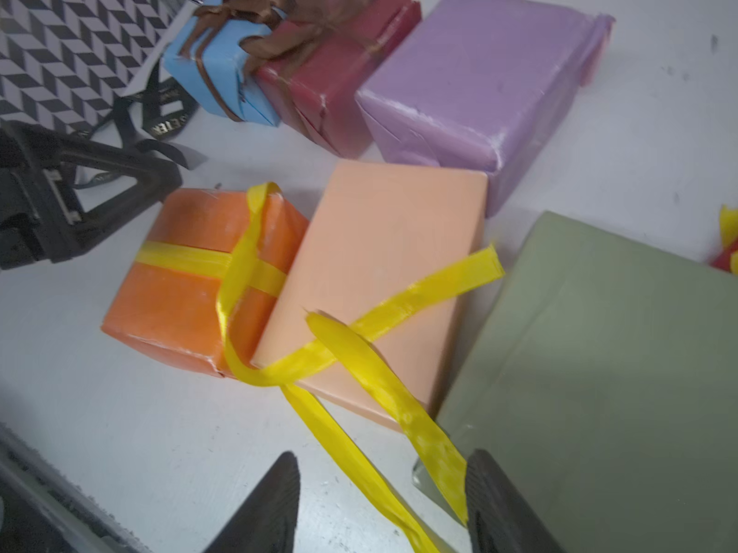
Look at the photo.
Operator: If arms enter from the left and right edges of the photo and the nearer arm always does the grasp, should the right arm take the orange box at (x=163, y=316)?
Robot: no
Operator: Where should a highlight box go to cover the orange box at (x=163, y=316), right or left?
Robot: left
